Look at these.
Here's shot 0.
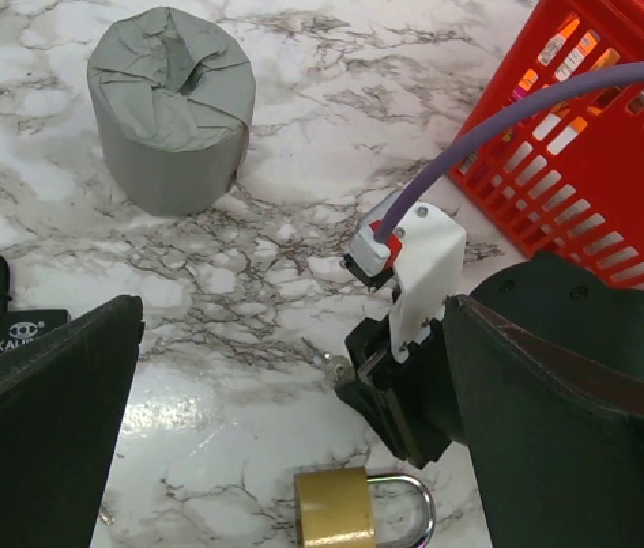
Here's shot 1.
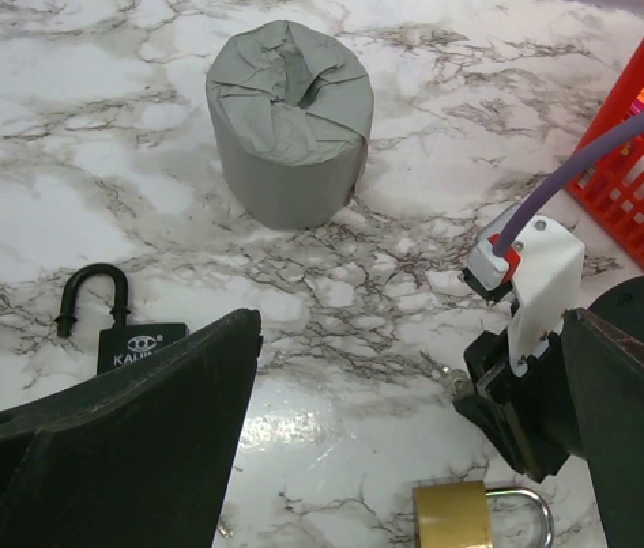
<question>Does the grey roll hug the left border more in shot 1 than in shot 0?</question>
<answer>No</answer>
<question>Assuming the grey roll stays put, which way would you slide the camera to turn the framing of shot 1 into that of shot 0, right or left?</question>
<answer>Right</answer>
